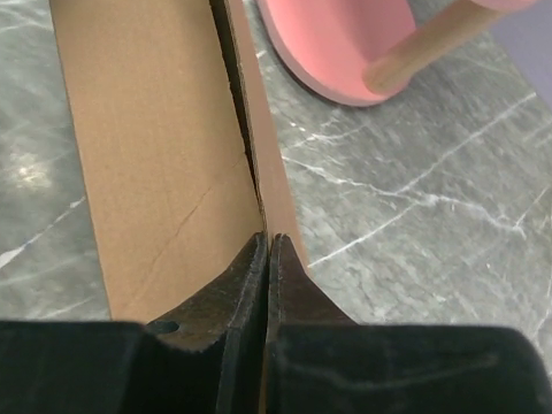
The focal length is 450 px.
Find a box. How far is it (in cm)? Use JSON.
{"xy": [181, 160], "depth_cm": 17.4}
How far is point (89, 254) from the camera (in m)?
0.32
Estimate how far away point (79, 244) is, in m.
0.32
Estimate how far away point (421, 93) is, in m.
0.52
